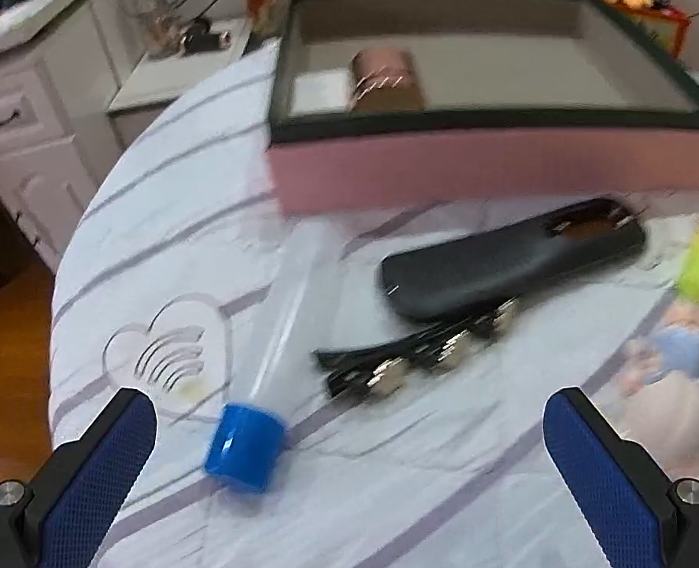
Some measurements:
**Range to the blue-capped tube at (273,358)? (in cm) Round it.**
20 centimeters

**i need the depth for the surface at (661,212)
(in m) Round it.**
0.24 meters

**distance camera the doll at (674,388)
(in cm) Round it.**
14 centimeters

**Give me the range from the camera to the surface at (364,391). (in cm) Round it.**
18 centimeters

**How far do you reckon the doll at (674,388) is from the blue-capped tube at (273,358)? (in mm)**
165 millimeters

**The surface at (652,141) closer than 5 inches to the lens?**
no

